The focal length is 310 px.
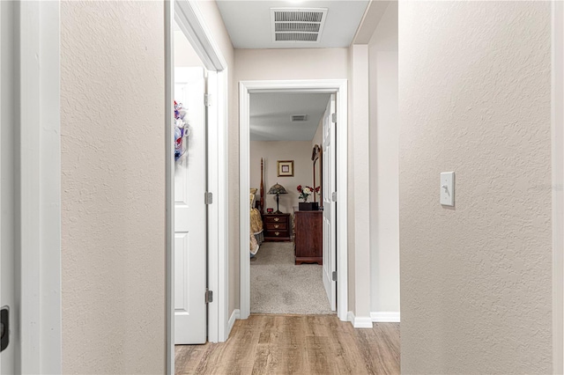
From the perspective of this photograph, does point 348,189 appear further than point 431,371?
Yes

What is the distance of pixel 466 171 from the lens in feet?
2.85

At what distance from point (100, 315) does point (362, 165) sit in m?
2.10

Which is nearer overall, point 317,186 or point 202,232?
point 202,232

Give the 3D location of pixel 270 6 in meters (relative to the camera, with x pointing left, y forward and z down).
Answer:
(0.08, 2.11, -1.22)

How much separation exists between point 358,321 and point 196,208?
5.06 ft

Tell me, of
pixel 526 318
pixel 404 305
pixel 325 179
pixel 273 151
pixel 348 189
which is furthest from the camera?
pixel 273 151

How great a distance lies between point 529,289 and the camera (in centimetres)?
65

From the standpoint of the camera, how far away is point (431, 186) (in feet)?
3.57

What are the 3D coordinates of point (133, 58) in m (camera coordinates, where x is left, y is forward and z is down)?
(0.46, 0.96, -0.40)

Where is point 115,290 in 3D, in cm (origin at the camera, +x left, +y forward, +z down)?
(46, 86, 28)

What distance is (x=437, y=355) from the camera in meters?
1.05

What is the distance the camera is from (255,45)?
263 cm

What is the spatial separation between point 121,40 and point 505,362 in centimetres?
129

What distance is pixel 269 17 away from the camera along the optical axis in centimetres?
222

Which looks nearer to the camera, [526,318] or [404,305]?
[526,318]

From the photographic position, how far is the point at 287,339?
7.48 ft

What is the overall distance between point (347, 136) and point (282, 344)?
1.69 metres

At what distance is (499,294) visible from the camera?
0.74 meters

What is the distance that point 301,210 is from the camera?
4.60 meters

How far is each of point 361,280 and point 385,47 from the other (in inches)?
75.4

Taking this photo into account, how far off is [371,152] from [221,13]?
1.55 m

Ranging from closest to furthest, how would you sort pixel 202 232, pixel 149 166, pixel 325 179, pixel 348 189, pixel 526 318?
1. pixel 526 318
2. pixel 149 166
3. pixel 202 232
4. pixel 348 189
5. pixel 325 179
